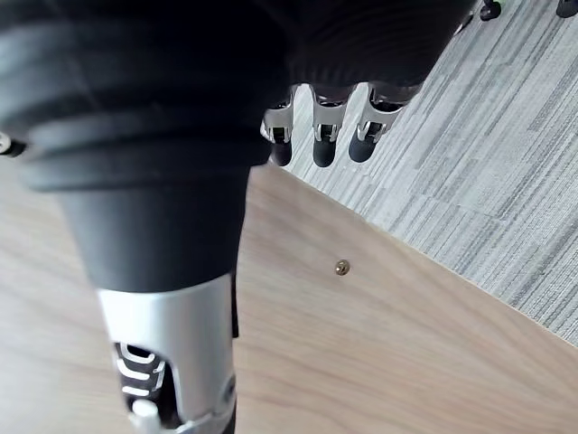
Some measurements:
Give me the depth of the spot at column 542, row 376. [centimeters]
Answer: Its depth is about 25 centimeters.
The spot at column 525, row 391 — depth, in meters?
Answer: The camera is 0.25 meters from the spot at column 525, row 391.
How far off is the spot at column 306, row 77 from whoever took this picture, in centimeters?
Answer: Somewhere near 7 centimeters.
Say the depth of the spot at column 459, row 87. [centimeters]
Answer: Depth: 104 centimeters.
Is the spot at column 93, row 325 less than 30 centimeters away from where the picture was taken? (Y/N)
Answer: Y
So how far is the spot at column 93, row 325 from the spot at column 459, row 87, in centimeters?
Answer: Approximately 134 centimeters.
